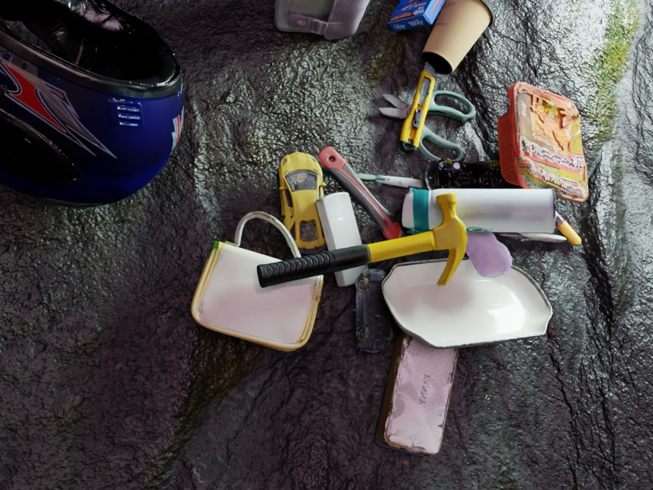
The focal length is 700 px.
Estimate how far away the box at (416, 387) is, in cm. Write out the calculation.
Edges: (428, 345), (404, 451)
True span parallel to the image plane: about 15.3 cm
Span in pixels = sqrt((428 - 404)^2 + (451 - 345)^2) = 109 px
Distance = focal length * true span / span in pixels = 700 * 15.3 / 109 = 98.3 cm
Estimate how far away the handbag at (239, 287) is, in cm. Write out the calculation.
Edges: (274, 216), (236, 337)
True span parallel to the image plane: about 17.7 cm
Span in pixels = sqrt((274 - 236)^2 + (337 - 216)^2) = 127 px
Distance = focal length * true span / span in pixels = 700 * 17.7 / 127 = 97.6 cm
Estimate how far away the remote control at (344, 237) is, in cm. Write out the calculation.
Edges: (331, 193), (354, 283)
True span parallel to the image plane: about 13.5 cm
Span in pixels = sqrt((354 - 331)^2 + (283 - 193)^2) = 93 px
Distance = focal length * true span / span in pixels = 700 * 13.5 / 93 = 101.6 cm
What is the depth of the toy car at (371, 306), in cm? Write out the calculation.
Edges: (370, 268), (375, 352)
True span parallel to the image plane: about 12.2 cm
Span in pixels = sqrt((375 - 370)^2 + (352 - 268)^2) = 84 px
Distance = focal length * true span / span in pixels = 700 * 12.2 / 84 = 101.7 cm
